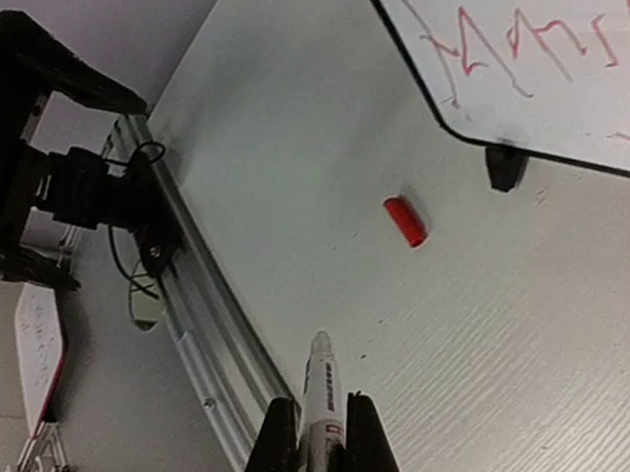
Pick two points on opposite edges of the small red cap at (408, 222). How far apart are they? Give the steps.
Physical size ≈ 3.9 cm
Opposite edges: (392, 198), (421, 241)
Apparent size = √((421 - 392)² + (241 - 198)²) = 52 px
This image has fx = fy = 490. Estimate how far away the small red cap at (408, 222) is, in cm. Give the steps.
Distance from the camera = focal length · physical size / apparent size = 490 · 3.9 / 52 = 36.8 cm
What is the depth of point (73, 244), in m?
0.80
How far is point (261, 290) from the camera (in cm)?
44.6
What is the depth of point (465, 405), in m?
0.28
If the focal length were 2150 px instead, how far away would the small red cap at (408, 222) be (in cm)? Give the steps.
Distance from the camera = focal length · physical size / apparent size = 2150 · 3.9 / 52 = 161.2 cm
